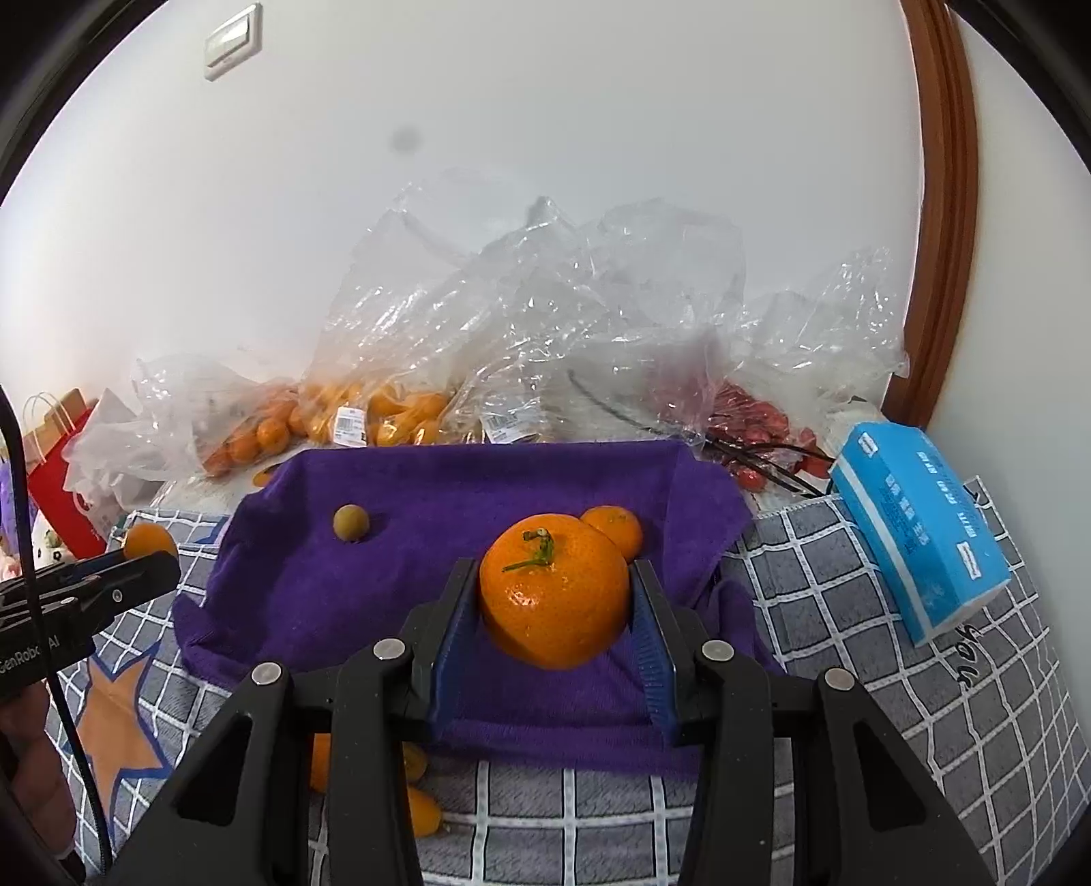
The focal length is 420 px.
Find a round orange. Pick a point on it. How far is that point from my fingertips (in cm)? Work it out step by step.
Where the fingertips would meet: pixel (557, 579), depth ≈ 12.9 cm
Round orange: pixel (554, 607), depth ≈ 9.7 cm
Ahead = object depth - fingertip depth = 9.7 - 12.9 = -3.2 cm
Right of the fingertips ≈ -0.1 cm
Down from the fingertips ≈ -0.2 cm
Distance = √(ahead² + right² + down²) = √((-3.2)² + (-0.1)² + (-0.2)²) = 3.2 cm
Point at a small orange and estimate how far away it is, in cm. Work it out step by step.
Location: (619, 524)
Opposite edges: (596, 506), (641, 547)
Apparent size = √((641 - 596)² + (547 - 506)²) = 61 px
True size ≈ 3.7 cm
Depth = focal length × true size / apparent size = 420 × 3.7 / 61 = 25.5 cm
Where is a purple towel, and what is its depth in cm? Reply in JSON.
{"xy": [301, 598], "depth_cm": 24.7}
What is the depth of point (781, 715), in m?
0.061
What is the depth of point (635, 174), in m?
0.315
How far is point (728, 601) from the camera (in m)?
0.197
